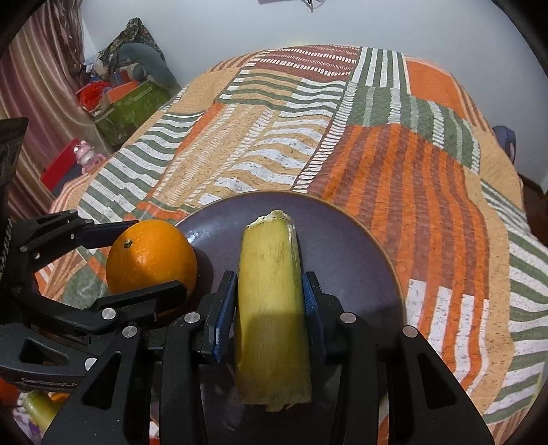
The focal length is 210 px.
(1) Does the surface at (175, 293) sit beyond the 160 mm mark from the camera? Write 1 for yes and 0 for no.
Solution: 0
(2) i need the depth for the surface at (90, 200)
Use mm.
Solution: 233 mm
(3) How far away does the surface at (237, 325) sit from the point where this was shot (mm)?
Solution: 99 mm
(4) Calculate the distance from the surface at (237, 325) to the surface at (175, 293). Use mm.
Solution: 37 mm
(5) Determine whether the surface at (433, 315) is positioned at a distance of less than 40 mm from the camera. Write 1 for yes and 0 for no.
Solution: 0
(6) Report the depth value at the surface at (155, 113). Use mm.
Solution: 340 mm
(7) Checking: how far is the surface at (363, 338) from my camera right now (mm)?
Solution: 61 mm
